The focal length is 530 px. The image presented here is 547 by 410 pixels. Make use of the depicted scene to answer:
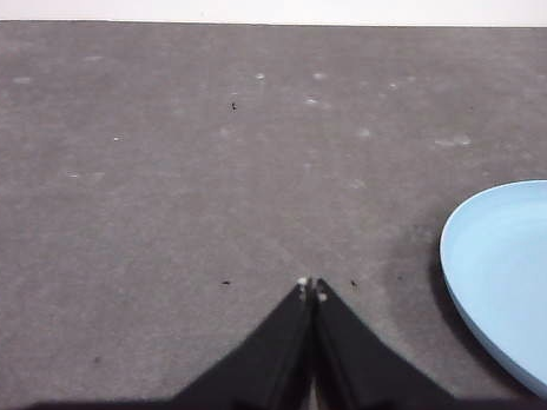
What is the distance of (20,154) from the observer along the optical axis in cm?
42.8

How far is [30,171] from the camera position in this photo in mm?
408

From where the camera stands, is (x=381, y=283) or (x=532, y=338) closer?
(x=532, y=338)

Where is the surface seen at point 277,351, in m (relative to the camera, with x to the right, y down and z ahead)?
(0.001, 0.026, 0.094)

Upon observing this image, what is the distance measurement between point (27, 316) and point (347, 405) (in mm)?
250

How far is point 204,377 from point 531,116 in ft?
1.660

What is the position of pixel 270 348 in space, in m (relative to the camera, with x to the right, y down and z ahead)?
(0.000, 0.025, 0.096)

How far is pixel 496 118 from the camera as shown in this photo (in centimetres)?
49.9

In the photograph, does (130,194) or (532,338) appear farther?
(130,194)

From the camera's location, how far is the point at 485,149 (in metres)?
0.448

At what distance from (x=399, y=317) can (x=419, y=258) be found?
54mm

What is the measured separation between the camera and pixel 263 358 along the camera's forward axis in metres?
0.092

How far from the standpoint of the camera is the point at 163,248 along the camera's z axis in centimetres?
33.5

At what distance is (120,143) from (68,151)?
0.039 m

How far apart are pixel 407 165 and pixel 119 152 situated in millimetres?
229

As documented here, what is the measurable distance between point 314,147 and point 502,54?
36.0 cm

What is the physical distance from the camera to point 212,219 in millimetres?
359

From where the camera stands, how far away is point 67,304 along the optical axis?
0.970 ft

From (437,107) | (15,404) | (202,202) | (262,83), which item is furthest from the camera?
(262,83)

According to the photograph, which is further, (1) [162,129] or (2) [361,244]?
(1) [162,129]

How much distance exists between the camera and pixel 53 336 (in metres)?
0.278

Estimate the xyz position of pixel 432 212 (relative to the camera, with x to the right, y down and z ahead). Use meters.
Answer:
(0.111, 0.005, 0.370)

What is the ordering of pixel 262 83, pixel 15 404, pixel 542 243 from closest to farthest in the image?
pixel 15 404 → pixel 542 243 → pixel 262 83
